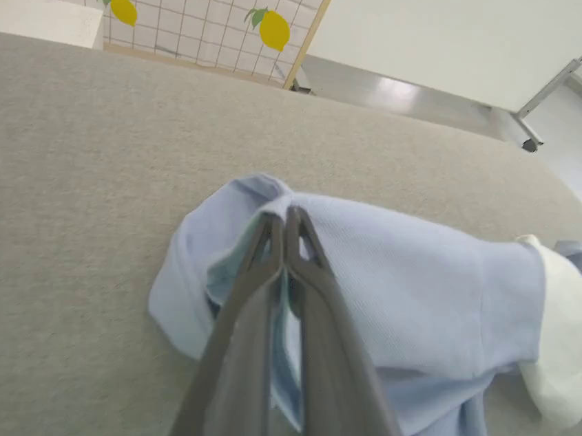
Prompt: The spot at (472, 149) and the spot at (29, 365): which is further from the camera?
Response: From the camera's viewpoint, the farther of the spot at (472, 149) and the spot at (29, 365) is the spot at (472, 149).

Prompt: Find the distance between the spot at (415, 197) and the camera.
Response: Measured from the camera, the spot at (415, 197) is 344 millimeters away.

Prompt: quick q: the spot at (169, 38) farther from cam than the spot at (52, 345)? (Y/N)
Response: Y

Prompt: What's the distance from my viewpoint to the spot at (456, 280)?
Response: The estimated depth of the spot at (456, 280) from the camera is 175 millimeters.

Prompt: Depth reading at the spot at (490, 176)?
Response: Relative to the camera, the spot at (490, 176) sits at a depth of 448 millimeters.

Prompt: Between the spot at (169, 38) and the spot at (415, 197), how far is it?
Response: As the crow flies, the spot at (415, 197) to the spot at (169, 38) is 705 millimeters.

